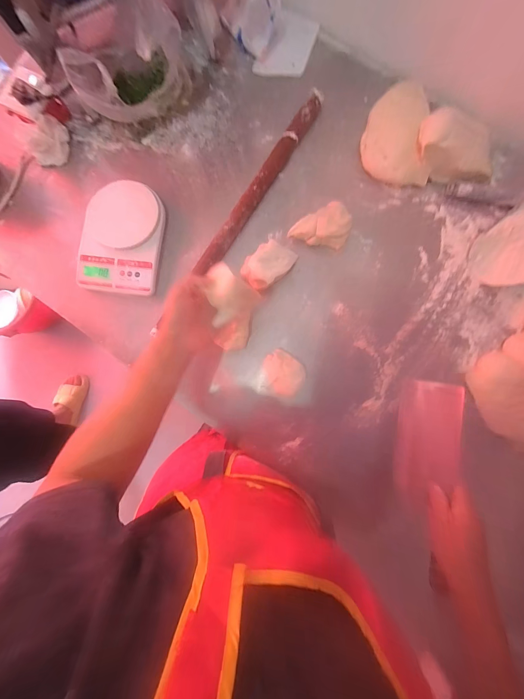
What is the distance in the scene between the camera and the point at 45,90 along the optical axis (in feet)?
1.748

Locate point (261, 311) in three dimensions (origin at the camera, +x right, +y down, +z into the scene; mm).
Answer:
(-1, -74, 543)

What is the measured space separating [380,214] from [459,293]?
0.210 metres

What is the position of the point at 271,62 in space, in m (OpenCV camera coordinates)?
(0.019, -0.592, 0.577)

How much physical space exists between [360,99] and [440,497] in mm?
724

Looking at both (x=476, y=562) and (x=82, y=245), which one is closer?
(x=476, y=562)

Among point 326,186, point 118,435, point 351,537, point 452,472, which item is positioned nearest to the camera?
point 118,435

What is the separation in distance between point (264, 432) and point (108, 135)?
69.4 cm

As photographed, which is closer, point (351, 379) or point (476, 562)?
point (476, 562)

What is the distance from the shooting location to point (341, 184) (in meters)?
0.554

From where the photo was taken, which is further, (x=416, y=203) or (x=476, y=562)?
(x=416, y=203)

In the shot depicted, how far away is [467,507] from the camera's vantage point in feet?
1.187

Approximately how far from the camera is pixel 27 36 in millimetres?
429

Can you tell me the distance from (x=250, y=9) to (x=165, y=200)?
14.72 inches

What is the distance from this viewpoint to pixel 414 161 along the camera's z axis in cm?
51.2

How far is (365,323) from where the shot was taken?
1.751 feet

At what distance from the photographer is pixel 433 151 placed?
1.559 ft

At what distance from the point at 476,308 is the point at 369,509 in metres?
0.421

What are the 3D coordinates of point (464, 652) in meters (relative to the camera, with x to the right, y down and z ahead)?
(0.230, 0.345, 0.318)

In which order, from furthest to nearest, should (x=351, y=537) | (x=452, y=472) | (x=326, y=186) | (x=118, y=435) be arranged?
(x=326, y=186), (x=351, y=537), (x=452, y=472), (x=118, y=435)

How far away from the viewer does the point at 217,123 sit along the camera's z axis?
577mm

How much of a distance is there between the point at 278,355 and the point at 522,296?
465mm

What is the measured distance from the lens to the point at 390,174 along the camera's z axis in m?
0.525
